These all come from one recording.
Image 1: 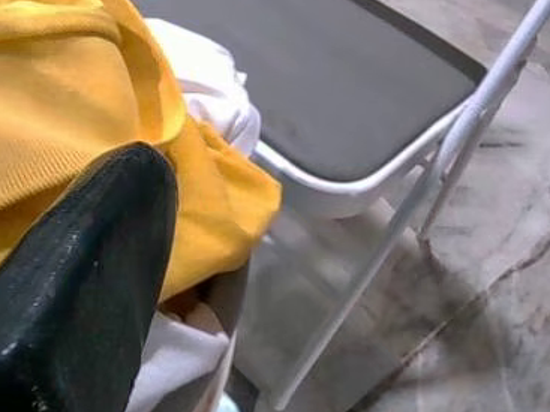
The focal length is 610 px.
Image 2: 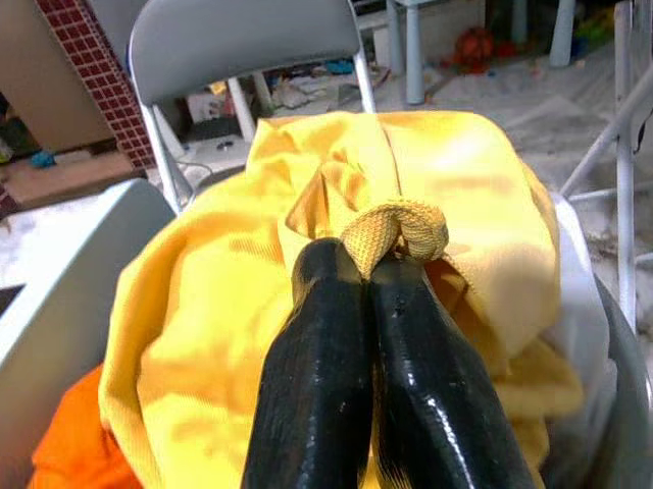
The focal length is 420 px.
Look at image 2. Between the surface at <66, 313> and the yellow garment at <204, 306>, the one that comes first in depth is the yellow garment at <204, 306>.
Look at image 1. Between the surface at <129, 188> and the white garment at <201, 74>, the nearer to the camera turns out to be the surface at <129, 188>.
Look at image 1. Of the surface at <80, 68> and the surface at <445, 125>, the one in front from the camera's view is the surface at <80, 68>.
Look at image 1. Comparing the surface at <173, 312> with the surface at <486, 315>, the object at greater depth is the surface at <486, 315>.
